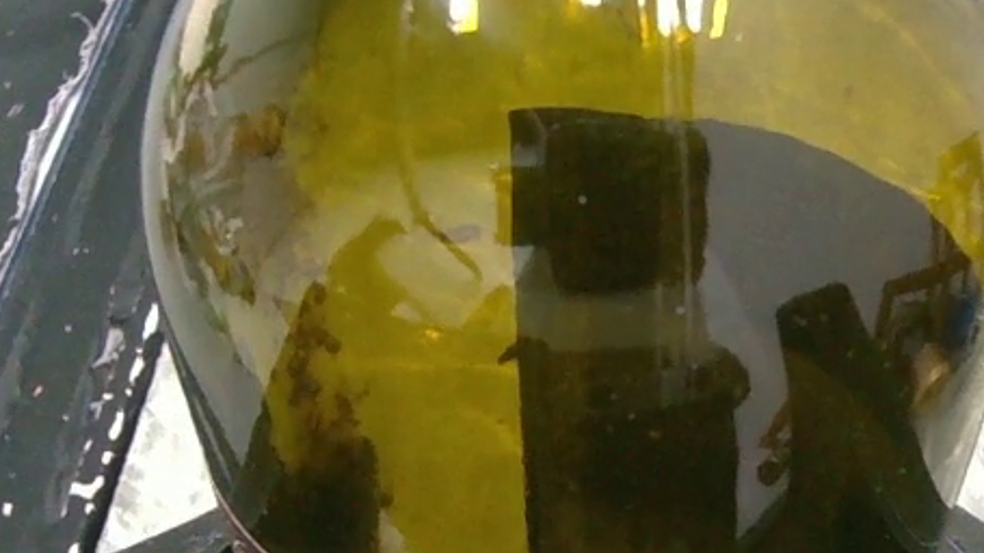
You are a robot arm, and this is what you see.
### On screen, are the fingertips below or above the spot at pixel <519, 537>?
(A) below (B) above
(B) above

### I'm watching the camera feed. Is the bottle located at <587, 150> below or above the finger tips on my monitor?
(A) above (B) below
(A) above

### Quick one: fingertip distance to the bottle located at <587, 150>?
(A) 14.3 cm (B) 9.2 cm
(B) 9.2 cm

